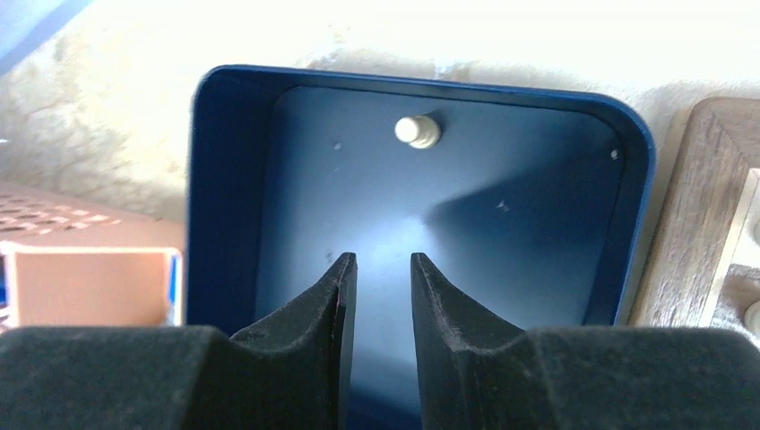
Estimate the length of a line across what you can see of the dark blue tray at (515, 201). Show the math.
Physical span ~ 18.8 cm
Opposite edges: (189, 237), (628, 274)
Span in pixels = sqrt((628 - 189)**2 + (274 - 237)**2) = 441 px
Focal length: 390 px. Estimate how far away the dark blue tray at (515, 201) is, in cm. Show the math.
Depth = focal length * physical span / span in pixels = 390 * 18.8 / 441 = 16.6 cm
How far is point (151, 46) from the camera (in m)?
0.26
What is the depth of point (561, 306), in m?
0.18
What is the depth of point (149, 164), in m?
0.27
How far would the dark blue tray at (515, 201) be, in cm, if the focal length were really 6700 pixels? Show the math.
Depth = focal length * physical span / span in pixels = 6700 * 18.8 / 441 = 285.6 cm
